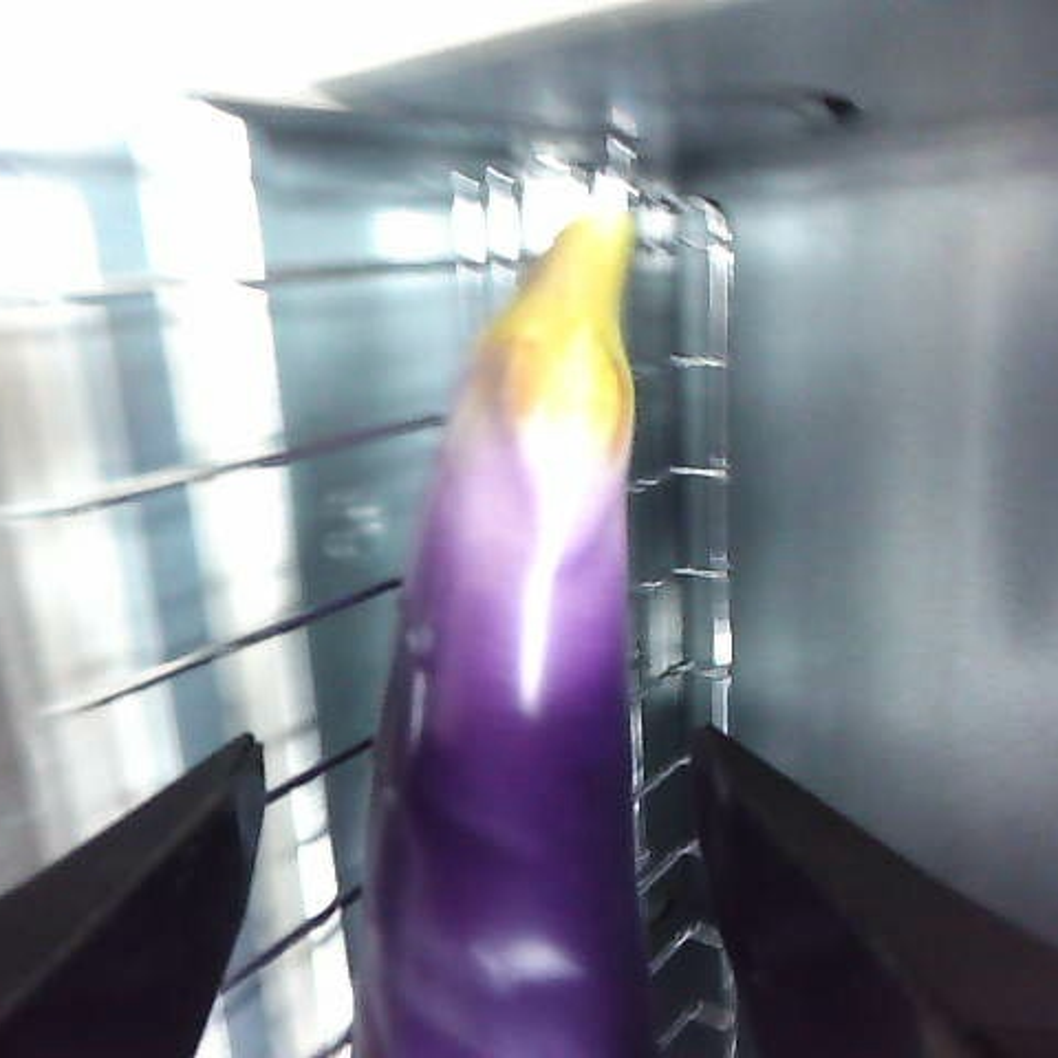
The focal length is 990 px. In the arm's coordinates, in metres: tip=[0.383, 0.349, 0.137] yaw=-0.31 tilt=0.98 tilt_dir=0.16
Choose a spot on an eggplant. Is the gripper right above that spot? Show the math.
Eggplant: at (525, 728)
Spot straight below the gripper: (44, 686)
Offset right in the image ≈ -0.018 m (measured parallel to the ground, though from here the point appears right of the landing spot)
Offset up in the image ≈ 0.010 m (measured parallel to the ground, though from here the point appears below the landing spot)
Image right, in the arm's axes = (cos(yaw), sin(yaw)) = (cos(-0.31), sin(-0.31)) = (0.952, -0.305)
Image up, in the arm's axes = (-sin(yaw), cos(yaw)) = (0.305, 0.952)
Move = offset right × image right + offset up × image up = -0.018 × (0.952, -0.305) + 0.010 × (0.305, 0.952) = (-0.014, 0.015) m
Goal = tip + move = (0.383, 0.349) + (-0.014, 0.015) = (0.369, 0.364) m
Distance to move = √((-0.014)² + 0.015²) = 0.021 m
Lined up (within 0.02 m)? 0.021 ≥ 0.02, so no
